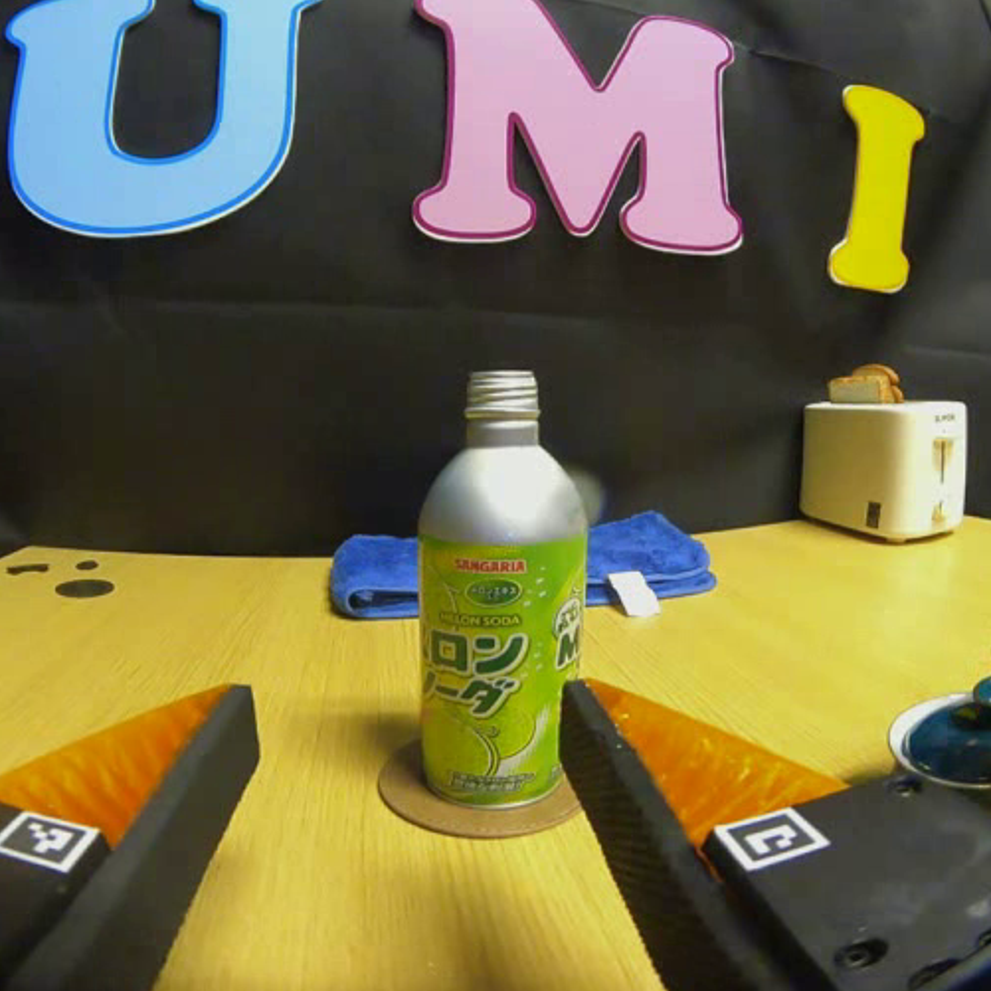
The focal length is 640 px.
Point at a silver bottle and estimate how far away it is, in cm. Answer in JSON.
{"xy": [501, 610], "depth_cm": 19.8}
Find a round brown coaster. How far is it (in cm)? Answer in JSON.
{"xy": [479, 811], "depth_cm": 19.8}
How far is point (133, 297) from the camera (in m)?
0.527
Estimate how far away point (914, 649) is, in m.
0.299
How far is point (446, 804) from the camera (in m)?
0.205
